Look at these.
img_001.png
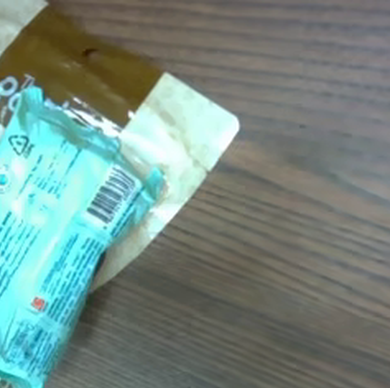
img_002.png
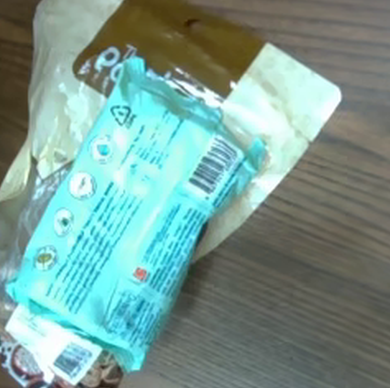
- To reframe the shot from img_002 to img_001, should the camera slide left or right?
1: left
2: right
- 2
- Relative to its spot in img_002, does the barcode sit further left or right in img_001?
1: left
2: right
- 1
